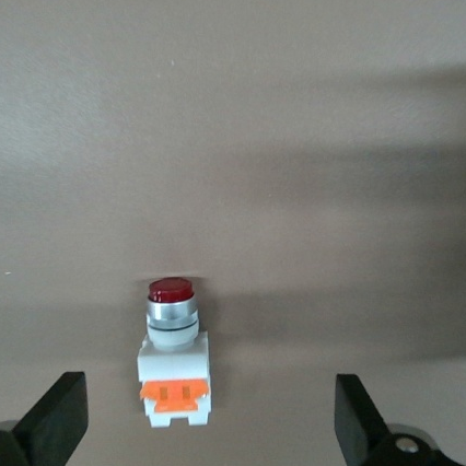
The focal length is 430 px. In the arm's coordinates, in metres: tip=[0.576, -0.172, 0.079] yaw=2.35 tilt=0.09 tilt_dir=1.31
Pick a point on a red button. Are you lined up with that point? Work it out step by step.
Red button: at (174, 353)
Where the gripper would land: (213, 318)
Error right in the image ≈ -0.021 m
Error up in the image ≈ -0.010 m
Image right, in the arm's axes = (cos(yaw), sin(yaw)) = (cos(2.35), sin(2.35)) = (-0.703, 0.711)
Image up, in the arm's axes = (-sin(yaw), cos(yaw)) = (-0.711, -0.703)
Move = error right × image right + error up × image up = -0.021 × (-0.703, 0.711) + (-0.010) × (-0.711, -0.703) = (0.022, -0.008) m
Target = tip + move = (0.576, -0.172) + (0.022, -0.008) = (0.598, -0.180) m
Length of the move = √(0.022² + (-0.008)²) = 0.023 m
Lined up (within 0.02 m)? 0.023 ≥ 0.02, so no
